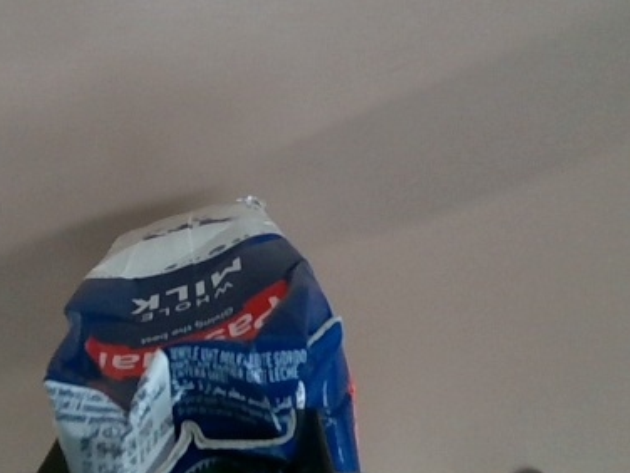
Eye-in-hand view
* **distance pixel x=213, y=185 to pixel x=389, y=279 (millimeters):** 139
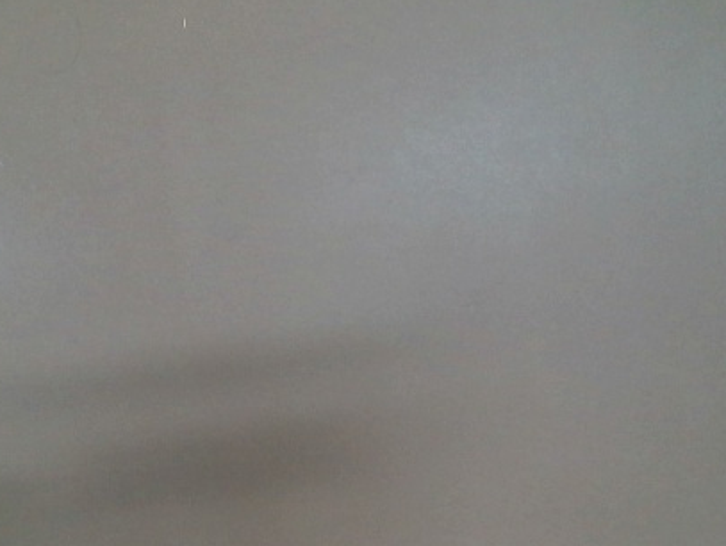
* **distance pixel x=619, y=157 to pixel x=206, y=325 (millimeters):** 375
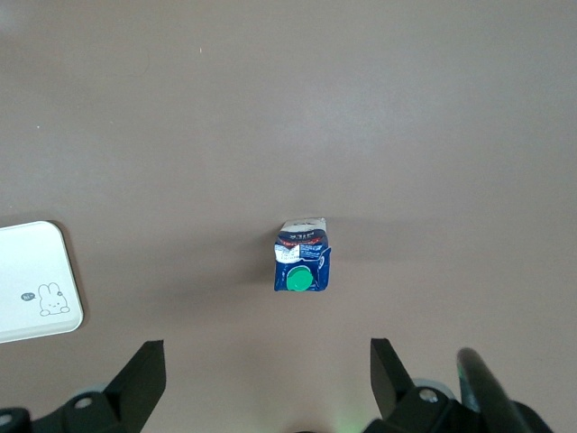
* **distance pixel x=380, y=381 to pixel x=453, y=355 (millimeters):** 622
